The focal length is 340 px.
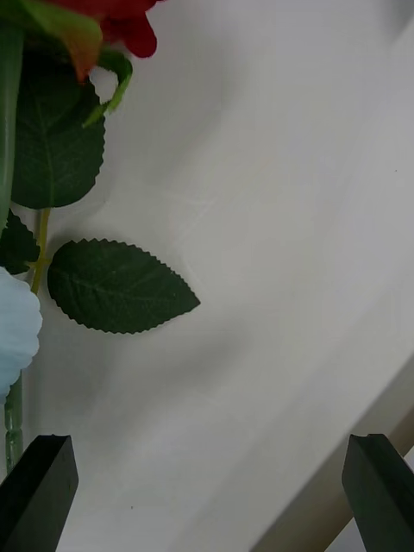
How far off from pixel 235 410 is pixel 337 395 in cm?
5.6

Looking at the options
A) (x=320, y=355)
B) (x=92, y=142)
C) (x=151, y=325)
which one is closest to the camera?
(x=92, y=142)

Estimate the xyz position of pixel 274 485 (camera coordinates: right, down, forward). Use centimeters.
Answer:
(3.8, 11.0, 17.7)

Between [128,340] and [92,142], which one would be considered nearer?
[92,142]

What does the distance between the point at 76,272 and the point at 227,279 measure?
2.32 inches

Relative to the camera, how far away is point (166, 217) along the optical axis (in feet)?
0.421

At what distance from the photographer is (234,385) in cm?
15.5

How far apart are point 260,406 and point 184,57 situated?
0.150 m

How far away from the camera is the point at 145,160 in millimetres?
122

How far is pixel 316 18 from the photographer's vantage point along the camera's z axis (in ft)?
0.409

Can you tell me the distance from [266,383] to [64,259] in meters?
0.105

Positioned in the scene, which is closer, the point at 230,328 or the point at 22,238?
the point at 22,238

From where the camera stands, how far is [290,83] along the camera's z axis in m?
0.128

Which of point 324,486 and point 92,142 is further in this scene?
point 324,486

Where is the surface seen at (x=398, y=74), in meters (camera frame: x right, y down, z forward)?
(0.081, -0.084, 0.139)

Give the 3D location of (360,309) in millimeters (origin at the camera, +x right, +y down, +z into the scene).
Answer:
(77, 16, 163)

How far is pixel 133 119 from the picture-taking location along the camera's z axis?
0.117 metres

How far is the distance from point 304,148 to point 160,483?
162mm

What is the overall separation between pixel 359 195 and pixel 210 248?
0.233ft

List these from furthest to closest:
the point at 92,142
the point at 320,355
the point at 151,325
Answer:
1. the point at 320,355
2. the point at 151,325
3. the point at 92,142

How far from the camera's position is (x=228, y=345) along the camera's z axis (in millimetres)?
149

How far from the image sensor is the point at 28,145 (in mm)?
100

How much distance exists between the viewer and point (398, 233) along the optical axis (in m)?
0.158
